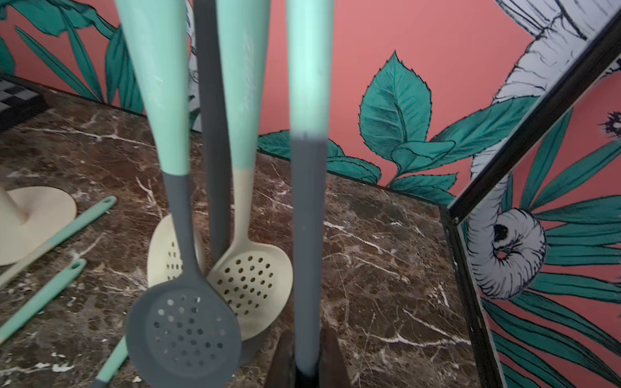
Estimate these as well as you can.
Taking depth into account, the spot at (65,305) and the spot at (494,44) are 0.759 meters apart.
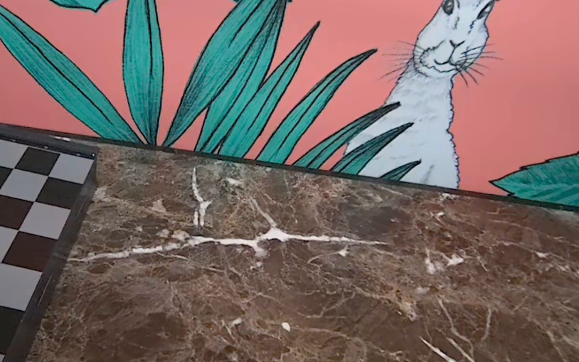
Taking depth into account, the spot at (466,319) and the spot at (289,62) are 0.255 meters apart.
